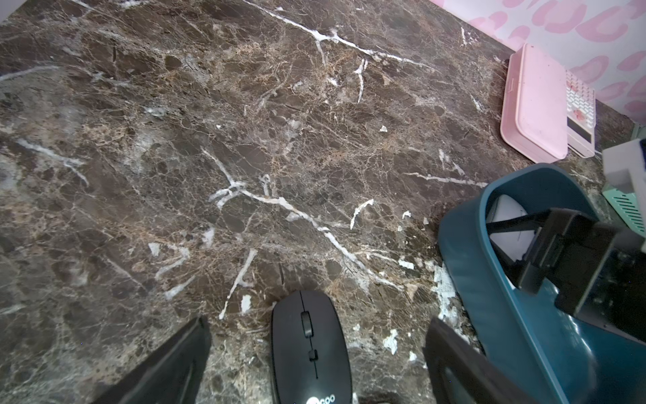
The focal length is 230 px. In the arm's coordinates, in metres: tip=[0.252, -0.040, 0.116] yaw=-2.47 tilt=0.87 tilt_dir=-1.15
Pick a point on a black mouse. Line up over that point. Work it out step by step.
Black mouse: at (310, 352)
Going straight down, the gripper lands at: (283, 313)
Gap right in the picture ≈ 0.020 m
Gap up in the picture ≈ -0.025 m
Picture right, in the arm's axes = (cos(yaw), sin(yaw)) = (cos(-2.47), sin(-2.47)) = (-0.783, -0.622)
Picture up, in the arm's axes = (-sin(yaw), cos(yaw)) = (0.622, -0.783)
Move = gap right × picture right + gap up × picture up = 0.020 × (-0.783, -0.622) + (-0.025) × (0.622, -0.783) = (-0.031, 0.007) m
New position = tip + move = (0.252, -0.040) + (-0.031, 0.007) = (0.221, -0.033) m
Length of the move = √((-0.031)² + 0.007²) = 0.032 m
Already lined up (within 0.02 m)? 0.032 ≥ 0.02, so no
